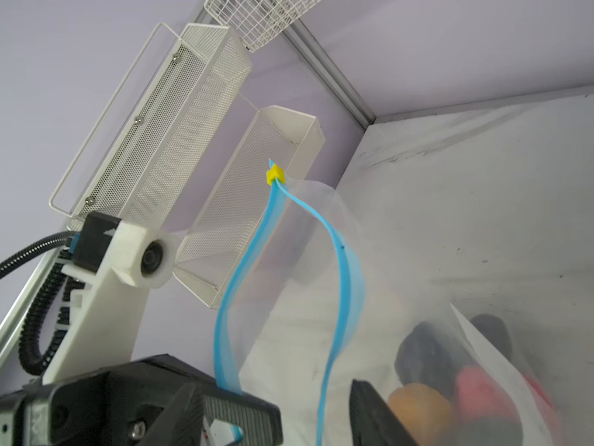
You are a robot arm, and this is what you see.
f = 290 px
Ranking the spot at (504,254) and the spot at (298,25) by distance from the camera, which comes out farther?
the spot at (298,25)
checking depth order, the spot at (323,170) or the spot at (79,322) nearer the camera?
the spot at (79,322)
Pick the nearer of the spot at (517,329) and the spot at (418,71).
the spot at (517,329)
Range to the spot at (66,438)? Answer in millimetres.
about 109 mm
